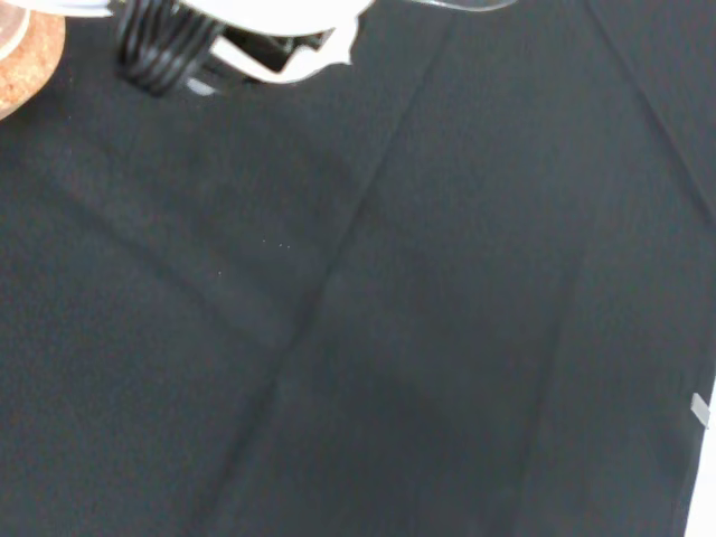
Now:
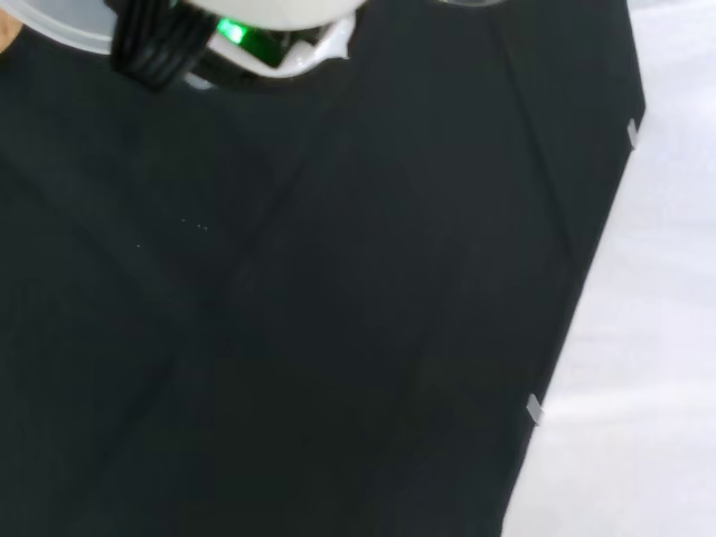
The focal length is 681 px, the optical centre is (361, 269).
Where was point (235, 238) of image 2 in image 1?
[321, 253]
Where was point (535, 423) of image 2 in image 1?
[704, 426]
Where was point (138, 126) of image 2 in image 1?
[201, 149]
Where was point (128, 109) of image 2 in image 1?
[188, 132]
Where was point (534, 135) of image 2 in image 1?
[647, 105]
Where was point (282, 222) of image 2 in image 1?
[370, 230]
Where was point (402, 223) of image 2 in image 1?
[506, 217]
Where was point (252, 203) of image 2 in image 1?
[334, 214]
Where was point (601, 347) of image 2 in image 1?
out of view
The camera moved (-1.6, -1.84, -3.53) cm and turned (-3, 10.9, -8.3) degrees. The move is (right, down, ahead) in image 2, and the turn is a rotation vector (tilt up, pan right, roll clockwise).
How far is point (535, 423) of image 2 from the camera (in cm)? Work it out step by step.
Same point in image 1: (704, 426)
Lens distortion: small
With the camera's turn undone = (704, 426) rotated by (3, -10.9, 8.3) degrees = (531, 414)
Disparity in y = 414 − 423 = -9 px, too small to triangulate
Depth ≈ 78.6 cm
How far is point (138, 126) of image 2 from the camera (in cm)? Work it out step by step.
Same point in image 1: (201, 149)
Lens distortion: small
With the camera's turn undone = (201, 149) rotated by (3, -10.9, 8.3) degrees = (77, 69)
Disparity in x = 77 − 138 = -61 px
Pixels from centre = 77 − 361 = -284 px
Depth = (focal length × move right − pixels from centre × move ahead) / disparity = (681 × (-1.6) − (-284) × (-3.53)) / (-61) = (-1089.6 − 1002.52) / (-61) = -2092.12 / (-61) = 34.3 cm
